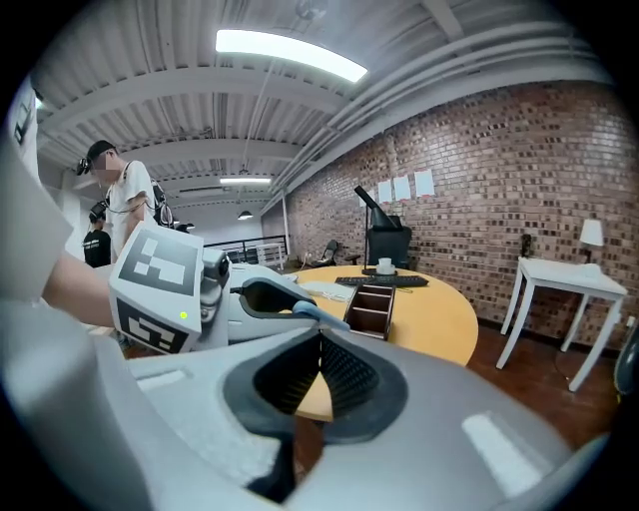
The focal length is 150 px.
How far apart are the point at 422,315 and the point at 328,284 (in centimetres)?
42.1

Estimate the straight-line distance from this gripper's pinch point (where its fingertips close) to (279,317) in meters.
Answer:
0.055

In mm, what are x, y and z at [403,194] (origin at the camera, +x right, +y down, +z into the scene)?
(1064, -772, 1723)

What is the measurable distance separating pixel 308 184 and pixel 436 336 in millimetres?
3956

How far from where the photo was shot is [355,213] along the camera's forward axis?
2498mm

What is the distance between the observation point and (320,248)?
3.644m

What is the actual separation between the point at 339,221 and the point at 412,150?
1.736 meters

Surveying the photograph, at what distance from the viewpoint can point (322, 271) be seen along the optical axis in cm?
102.4

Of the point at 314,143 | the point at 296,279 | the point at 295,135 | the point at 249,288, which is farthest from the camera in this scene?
the point at 295,135

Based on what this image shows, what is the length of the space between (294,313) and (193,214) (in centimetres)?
635.3

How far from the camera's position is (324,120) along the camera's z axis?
7.189ft

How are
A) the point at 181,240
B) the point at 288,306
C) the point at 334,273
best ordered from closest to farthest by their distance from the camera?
1. the point at 181,240
2. the point at 288,306
3. the point at 334,273

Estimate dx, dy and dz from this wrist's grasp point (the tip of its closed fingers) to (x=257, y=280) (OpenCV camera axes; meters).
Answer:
(-0.068, -0.022, 0.061)

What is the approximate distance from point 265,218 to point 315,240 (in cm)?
263.3

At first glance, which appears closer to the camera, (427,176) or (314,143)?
(427,176)

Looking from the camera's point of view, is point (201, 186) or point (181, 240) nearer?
point (181, 240)

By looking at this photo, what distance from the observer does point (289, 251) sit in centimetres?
521.1

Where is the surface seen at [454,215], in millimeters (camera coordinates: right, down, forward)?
(1405, -410, 1253)

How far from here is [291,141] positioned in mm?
2778

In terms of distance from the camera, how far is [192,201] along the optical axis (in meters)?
4.121

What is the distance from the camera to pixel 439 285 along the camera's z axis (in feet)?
1.970

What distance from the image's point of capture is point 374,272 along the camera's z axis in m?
0.870

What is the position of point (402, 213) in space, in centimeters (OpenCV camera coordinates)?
(106.5, -53.5, 178.9)

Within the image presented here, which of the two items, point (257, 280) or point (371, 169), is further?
point (371, 169)

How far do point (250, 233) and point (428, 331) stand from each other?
5920 millimetres

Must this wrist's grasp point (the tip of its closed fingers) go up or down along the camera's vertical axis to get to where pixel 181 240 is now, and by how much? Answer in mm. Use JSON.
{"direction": "up", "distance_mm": 65}

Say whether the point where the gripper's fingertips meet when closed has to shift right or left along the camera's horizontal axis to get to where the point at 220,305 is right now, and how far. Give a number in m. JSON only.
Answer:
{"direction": "left", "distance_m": 0.084}
